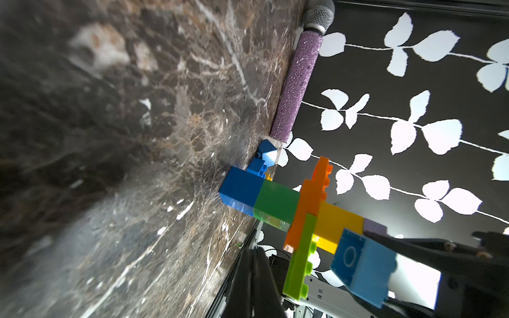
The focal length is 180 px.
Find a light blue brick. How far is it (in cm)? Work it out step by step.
Location: (360, 269)
Opposite edges: (351, 292), (375, 241)
Span in the image = √((375 − 351)² + (292 − 241)²) = 56 px
True span ≈ 3.2 cm
Distance = focal length × true span / span in the image = 180 × 3.2 / 56 = 10.3 cm
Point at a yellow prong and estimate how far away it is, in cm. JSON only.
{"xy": [339, 223], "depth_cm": 15.9}
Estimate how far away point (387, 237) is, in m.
0.115
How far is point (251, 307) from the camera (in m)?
0.064
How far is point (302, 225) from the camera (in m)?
0.157
